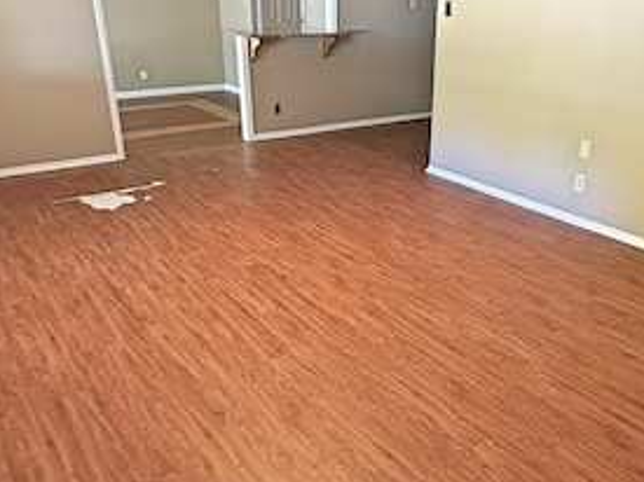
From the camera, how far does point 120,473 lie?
2.05 metres

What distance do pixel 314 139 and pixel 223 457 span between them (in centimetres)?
444

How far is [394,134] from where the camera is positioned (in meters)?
6.39

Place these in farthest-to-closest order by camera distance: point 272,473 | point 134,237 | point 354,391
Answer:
point 134,237, point 354,391, point 272,473

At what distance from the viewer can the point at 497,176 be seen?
4531 mm

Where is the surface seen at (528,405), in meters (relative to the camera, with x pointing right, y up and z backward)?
(0.82, -0.65, -2.25)

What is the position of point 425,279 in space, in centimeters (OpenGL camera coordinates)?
(60, -22, -328)

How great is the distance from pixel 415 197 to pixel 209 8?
498 cm

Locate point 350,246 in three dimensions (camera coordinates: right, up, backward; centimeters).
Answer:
(20, -4, -371)

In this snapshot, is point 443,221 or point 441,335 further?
point 443,221

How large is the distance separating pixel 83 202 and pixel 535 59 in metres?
3.35

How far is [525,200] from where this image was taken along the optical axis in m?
4.34

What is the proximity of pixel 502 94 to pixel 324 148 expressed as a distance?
200 cm

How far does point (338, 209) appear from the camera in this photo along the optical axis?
171 inches

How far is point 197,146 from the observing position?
586cm

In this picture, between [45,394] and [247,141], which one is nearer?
[45,394]

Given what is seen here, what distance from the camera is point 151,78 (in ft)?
26.5

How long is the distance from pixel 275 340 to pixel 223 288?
1.93 ft

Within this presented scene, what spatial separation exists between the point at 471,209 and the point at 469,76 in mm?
1087

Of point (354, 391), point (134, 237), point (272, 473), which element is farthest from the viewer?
point (134, 237)

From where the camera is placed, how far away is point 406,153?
224 inches

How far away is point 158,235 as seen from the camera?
3911 millimetres
